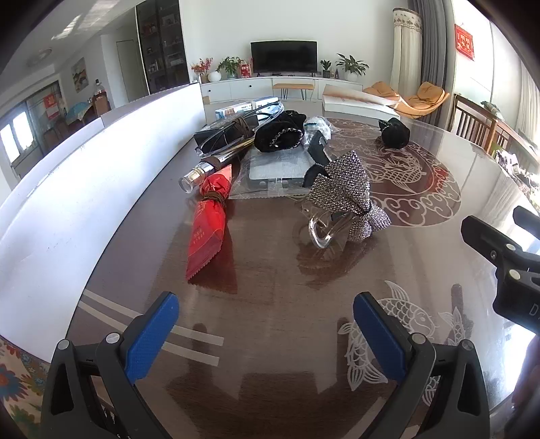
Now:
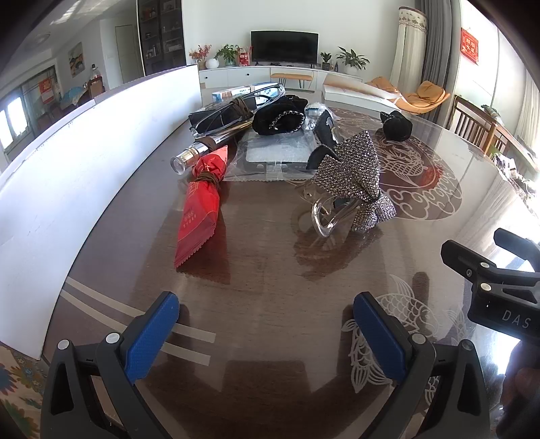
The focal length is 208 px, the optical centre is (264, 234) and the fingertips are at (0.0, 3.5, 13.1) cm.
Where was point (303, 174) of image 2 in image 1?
[302, 190]
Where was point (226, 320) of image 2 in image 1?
[233, 326]
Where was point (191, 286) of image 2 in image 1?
[201, 297]
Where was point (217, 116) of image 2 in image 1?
[221, 135]
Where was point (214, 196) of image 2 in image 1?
[220, 214]
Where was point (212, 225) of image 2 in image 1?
[219, 241]
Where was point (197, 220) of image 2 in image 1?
[206, 237]
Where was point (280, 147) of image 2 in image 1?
[281, 164]
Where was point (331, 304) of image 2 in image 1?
[328, 310]
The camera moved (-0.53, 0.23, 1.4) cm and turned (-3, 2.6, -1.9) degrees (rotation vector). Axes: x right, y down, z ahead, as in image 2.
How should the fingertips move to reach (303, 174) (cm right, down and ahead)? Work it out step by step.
In image 1: (302, 190)
Lens distortion: small
Corrected for the turn = (302, 190) rotated by (3, -2.6, 1.9) degrees = (294, 180)
Parallax in x = 294 - 303 = -9 px, too small to triangulate
Depth by eye ≈ 18.8 cm
Right of the camera ≈ 3.7 cm
Down from the camera ≈ -5.6 cm
Offset = (right, down, depth) - fingertips = (3.7, -5.6, 18.8) - (0.0, 3.5, 13.1) = (3.7, -9.1, 5.7) cm
Between the fingers? no
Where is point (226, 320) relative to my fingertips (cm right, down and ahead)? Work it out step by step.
In image 1: (233, 326)
Lens distortion: small
Corrected for the turn = (233, 326) rotated by (3, -2.6, 1.9) degrees = (221, 313)
Parallax in y = 313 - 320 = -7 px, too small to triangulate
Depth by eye ≈ 11.1 cm
Right of the camera ≈ -2.2 cm
Down from the camera ≈ 4.9 cm
Offset = (right, down, depth) - fingertips = (-2.2, 4.9, 11.1) - (0.0, 3.5, 13.1) = (-2.2, 1.4, -2.0) cm
Between the fingers? maybe
